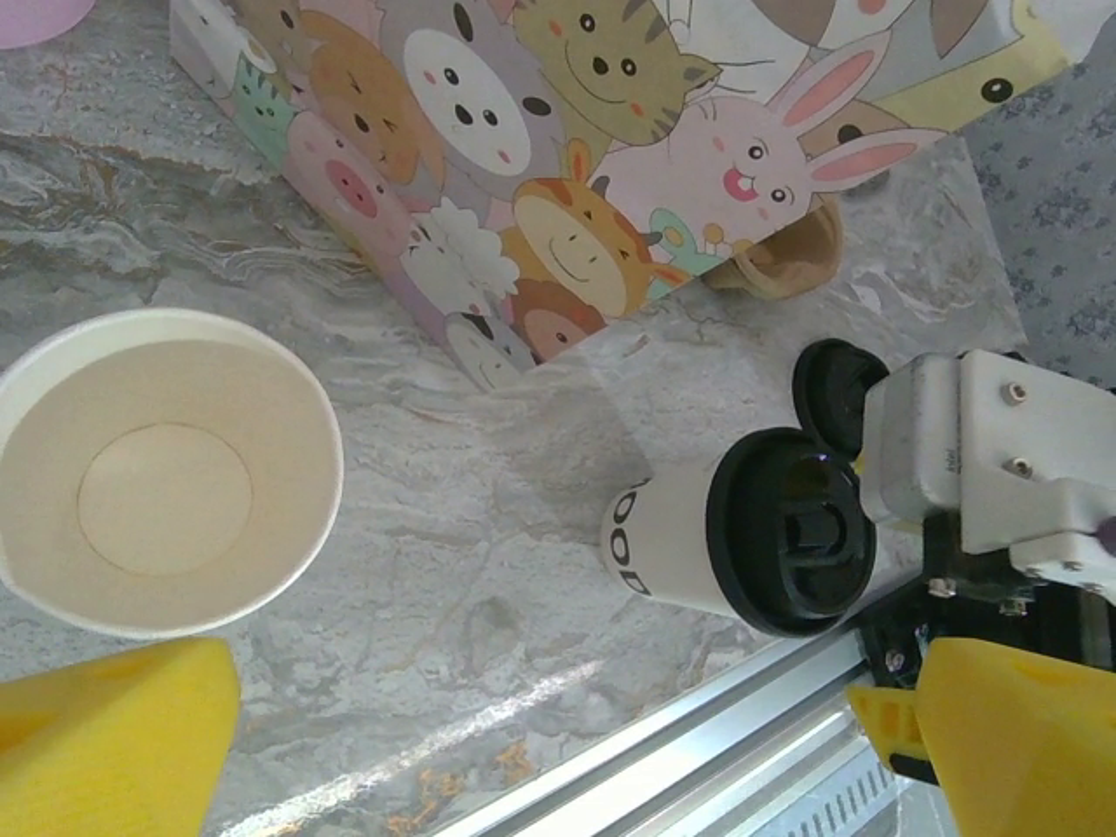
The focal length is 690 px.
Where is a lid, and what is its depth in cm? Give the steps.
Pixel: (789, 530)
Opposite edges: (753, 434), (822, 629)
Apparent size = sqrt((822 - 753)**2 + (629 - 434)**2) = 207 px
Real size ~ 8.5 cm
Distance from the camera = focal length * real size / apparent size = 690 * 8.5 / 207 = 28.3 cm
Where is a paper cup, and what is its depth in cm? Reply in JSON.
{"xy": [171, 466], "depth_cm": 27.0}
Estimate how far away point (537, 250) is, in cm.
24.5
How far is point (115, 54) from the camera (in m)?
0.293
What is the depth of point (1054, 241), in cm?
68.1
